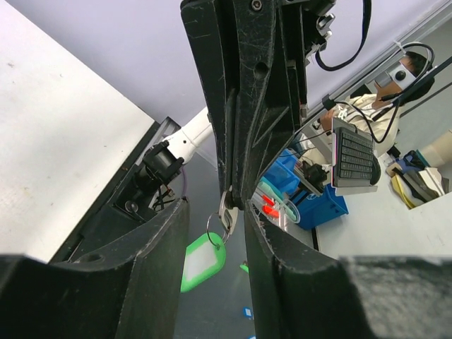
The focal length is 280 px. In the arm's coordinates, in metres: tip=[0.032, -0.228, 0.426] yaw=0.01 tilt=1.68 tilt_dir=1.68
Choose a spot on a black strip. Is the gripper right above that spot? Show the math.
Black strip: at (69, 245)
Spot straight below the gripper: below the picture
Offset right in the picture: about 0.007 m
Offset up in the picture: about 0.171 m
Picture right, in the arm's axes = (cos(yaw), sin(yaw)) = (cos(0.01), sin(0.01)) = (1.000, 0.010)
Picture up, in the arm's axes = (-sin(yaw), cos(yaw)) = (-0.010, 1.000)
Move = offset right * picture right + offset up * picture up = 0.007 * (1.000, 0.010) + 0.171 * (-0.010, 1.000) = (0.005, 0.171) m
New position = tip + move = (0.032, -0.228) + (0.005, 0.171) = (0.037, -0.057) m
Distance to move = sqrt(0.005^2 + 0.171^2) = 0.171 m
Lined up (within 0.02 m)? 0.171 >= 0.02, so no
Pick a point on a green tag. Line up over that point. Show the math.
Green tag: at (205, 258)
Spot straight below the gripper: below the picture
Offset right in the picture: about 0.011 m
Offset up in the picture: about -0.019 m (measured in the arm's xy plane; from this camera angle, the point appears above the landing spot)
Picture right, in the arm's axes = (cos(yaw), sin(yaw)) = (cos(0.01), sin(0.01)) = (1.000, 0.010)
Picture up, in the arm's axes = (-sin(yaw), cos(yaw)) = (-0.010, 1.000)
Move = offset right * picture right + offset up * picture up = 0.011 * (1.000, 0.010) + (-0.019) * (-0.010, 1.000) = (0.011, -0.019) m
New position = tip + move = (0.032, -0.228) + (0.011, -0.019) = (0.043, -0.247) m
Distance to move = sqrt(0.011^2 + (-0.019)^2) = 0.022 m
Lined up to begin with (within 0.02 m)? 0.022 >= 0.02, so no
